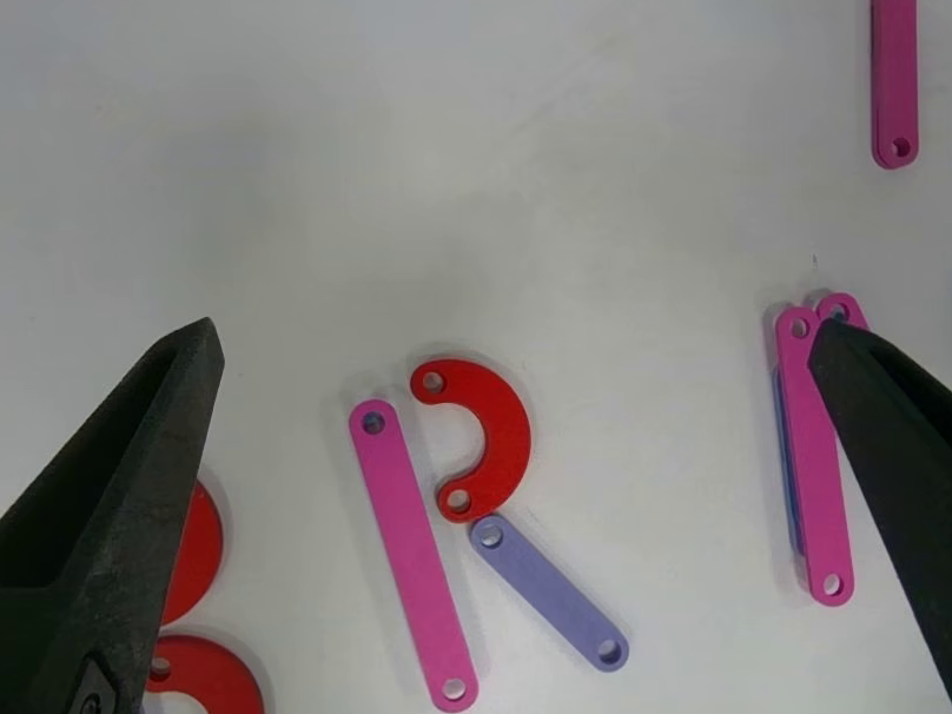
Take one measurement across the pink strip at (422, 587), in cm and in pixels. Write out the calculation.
Real size ≈ 13.2 cm
Edges: (366, 401), (460, 711)
Apparent size = √((460 - 366)² + (711 - 401)²) = 324 px
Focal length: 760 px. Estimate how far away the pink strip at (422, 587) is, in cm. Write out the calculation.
Distance from the camera = focal length · real size / apparent size = 760 · 13.2 / 324 = 31.0 cm
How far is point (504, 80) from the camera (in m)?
0.332
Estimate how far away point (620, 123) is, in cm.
33.6
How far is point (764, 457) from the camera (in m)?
0.337
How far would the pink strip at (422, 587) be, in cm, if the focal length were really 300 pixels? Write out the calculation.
Distance from the camera = focal length · real size / apparent size = 300 · 13.2 / 324 = 12.2 cm
